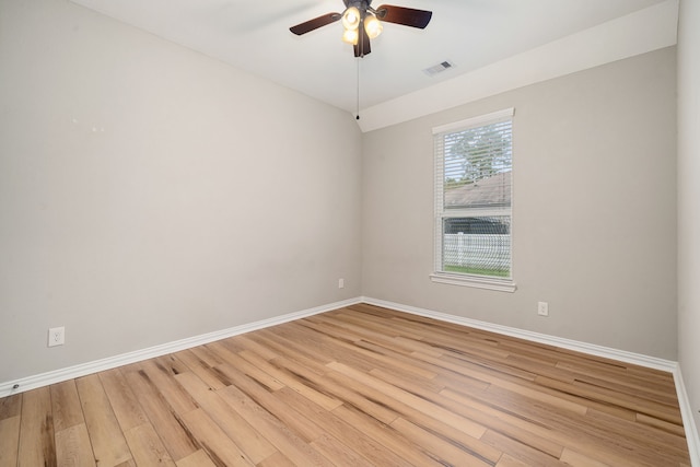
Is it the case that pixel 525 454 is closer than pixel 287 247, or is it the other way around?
pixel 525 454

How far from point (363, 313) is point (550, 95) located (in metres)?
3.06

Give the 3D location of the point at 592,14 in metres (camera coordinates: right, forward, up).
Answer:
(1.84, 2.31, 1.66)

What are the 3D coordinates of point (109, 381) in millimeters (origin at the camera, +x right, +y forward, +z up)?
(-1698, 2154, -1044)

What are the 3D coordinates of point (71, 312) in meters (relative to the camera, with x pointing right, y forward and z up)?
(-2.02, 2.21, -0.57)

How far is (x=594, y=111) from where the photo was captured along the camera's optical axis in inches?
103

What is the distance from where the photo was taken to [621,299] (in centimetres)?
251

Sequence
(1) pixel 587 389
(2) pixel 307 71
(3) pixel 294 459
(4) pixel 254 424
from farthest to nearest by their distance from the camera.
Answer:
(2) pixel 307 71 > (1) pixel 587 389 > (4) pixel 254 424 > (3) pixel 294 459

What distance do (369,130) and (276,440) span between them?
3.88 meters

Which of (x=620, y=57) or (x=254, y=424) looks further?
(x=620, y=57)

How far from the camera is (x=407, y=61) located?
9.86 feet

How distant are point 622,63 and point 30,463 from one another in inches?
180

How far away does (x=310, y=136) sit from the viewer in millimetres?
3814

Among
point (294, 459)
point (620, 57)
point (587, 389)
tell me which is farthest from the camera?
point (620, 57)

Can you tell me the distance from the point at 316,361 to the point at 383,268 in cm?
198

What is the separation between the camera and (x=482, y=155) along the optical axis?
336 centimetres

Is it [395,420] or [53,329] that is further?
[53,329]

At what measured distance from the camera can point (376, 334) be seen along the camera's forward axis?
3.14m

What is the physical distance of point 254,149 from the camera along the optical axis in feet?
10.7

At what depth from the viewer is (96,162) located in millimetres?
2301

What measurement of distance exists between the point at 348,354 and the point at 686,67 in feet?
9.76

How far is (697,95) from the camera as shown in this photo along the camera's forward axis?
1466 mm

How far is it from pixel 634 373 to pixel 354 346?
2.15m
